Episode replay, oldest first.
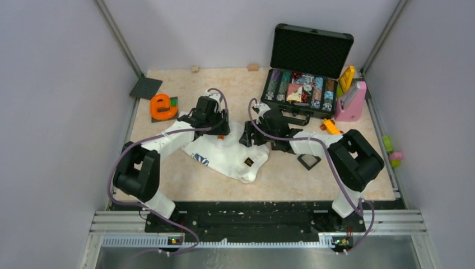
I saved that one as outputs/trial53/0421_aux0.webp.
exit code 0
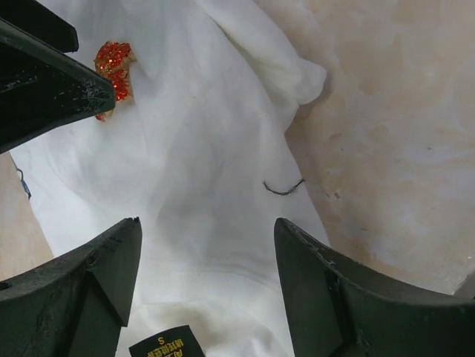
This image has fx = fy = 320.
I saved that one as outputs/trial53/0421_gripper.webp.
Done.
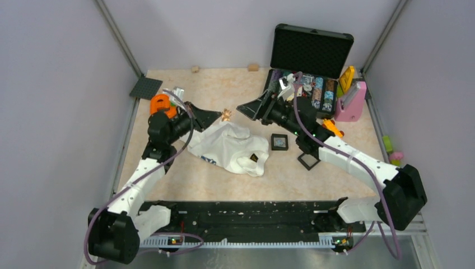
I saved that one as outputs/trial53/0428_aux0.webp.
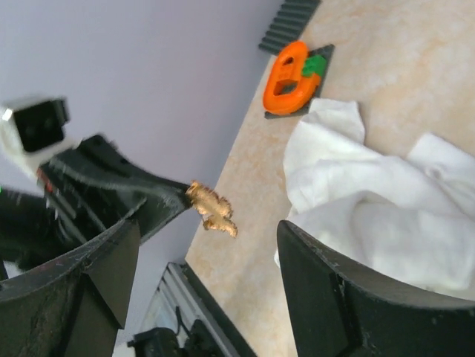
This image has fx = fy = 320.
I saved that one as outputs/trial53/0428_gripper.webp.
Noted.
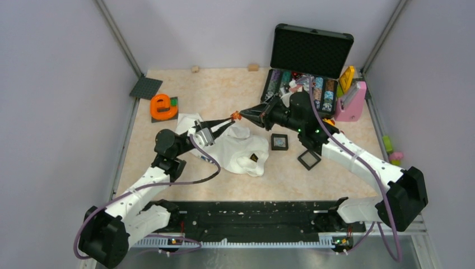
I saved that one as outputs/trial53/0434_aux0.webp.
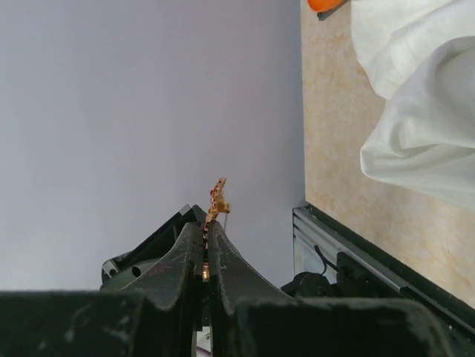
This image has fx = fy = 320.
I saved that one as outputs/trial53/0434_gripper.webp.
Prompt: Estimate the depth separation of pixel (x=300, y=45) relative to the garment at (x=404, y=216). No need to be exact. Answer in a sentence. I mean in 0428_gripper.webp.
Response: Pixel (x=300, y=45) is farther from the camera than the garment at (x=404, y=216) by 33 cm.

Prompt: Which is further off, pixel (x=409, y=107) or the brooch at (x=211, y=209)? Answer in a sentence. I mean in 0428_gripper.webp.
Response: Of the pair pixel (x=409, y=107) and the brooch at (x=211, y=209), the one farther out is pixel (x=409, y=107).

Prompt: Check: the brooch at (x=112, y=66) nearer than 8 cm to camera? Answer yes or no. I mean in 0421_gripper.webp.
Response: No

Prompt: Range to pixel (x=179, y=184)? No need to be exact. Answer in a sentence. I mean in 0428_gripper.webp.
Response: The scene depth at pixel (x=179, y=184) is 23 cm.

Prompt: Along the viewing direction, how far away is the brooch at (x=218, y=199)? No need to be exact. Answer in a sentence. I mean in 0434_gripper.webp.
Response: The camera sees the brooch at (x=218, y=199) at a depth of 17 cm.

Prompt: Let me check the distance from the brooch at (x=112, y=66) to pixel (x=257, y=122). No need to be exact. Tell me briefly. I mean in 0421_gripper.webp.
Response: Straight-line distance, the brooch at (x=112, y=66) to pixel (x=257, y=122): 9 cm.

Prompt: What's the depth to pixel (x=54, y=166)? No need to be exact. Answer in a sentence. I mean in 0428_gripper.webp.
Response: The range from the camera to pixel (x=54, y=166) is 25 cm.

